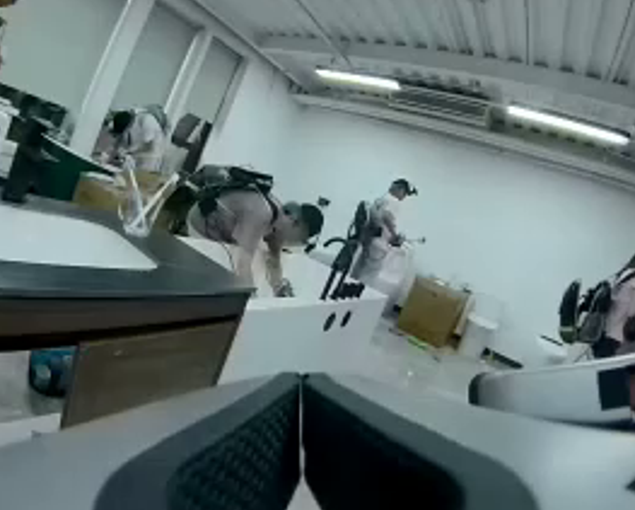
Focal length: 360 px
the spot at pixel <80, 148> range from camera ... 3.49 m.
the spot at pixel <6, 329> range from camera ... 0.37 m.
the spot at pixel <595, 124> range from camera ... 2.91 m.
